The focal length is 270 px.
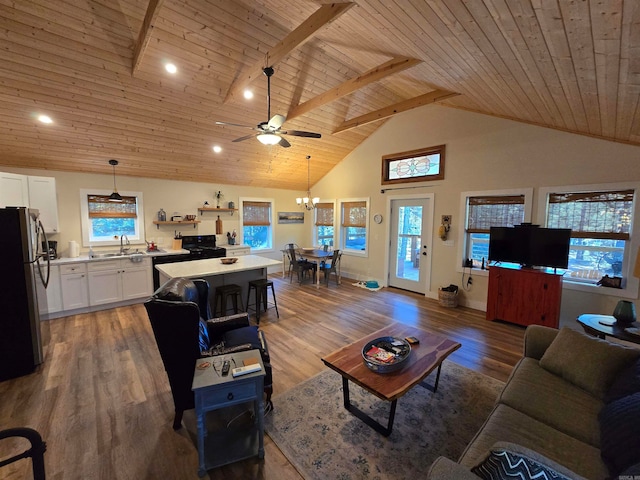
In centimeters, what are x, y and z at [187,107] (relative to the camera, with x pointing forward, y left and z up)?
(408, 199, 199)

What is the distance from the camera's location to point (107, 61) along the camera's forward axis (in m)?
3.19

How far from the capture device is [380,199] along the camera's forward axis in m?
6.29

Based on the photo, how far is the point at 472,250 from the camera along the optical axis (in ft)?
16.4

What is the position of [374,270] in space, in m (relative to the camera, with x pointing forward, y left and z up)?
(6.54, -1.31, -0.73)

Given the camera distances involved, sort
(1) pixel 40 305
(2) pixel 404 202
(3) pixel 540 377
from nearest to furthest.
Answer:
(3) pixel 540 377, (1) pixel 40 305, (2) pixel 404 202

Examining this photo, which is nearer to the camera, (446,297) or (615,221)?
(615,221)

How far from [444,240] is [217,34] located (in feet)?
15.8

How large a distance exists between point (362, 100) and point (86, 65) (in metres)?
3.93

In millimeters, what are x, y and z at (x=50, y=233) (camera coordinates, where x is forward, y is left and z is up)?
(4543, 4512, 109)

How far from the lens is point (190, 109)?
4125 mm

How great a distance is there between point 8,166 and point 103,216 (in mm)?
1381

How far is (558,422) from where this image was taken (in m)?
1.60

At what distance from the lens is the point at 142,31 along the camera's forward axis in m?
2.92

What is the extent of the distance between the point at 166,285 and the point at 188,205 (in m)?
4.24

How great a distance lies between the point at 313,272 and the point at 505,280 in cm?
404

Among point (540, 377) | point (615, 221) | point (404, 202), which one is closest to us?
point (540, 377)

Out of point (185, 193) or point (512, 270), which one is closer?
point (512, 270)

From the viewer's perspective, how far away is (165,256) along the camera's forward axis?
17.0 ft

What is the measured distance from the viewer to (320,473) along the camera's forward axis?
1.76 metres

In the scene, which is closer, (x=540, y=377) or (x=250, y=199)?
(x=540, y=377)

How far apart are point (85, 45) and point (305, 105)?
280 centimetres

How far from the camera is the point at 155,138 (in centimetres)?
448
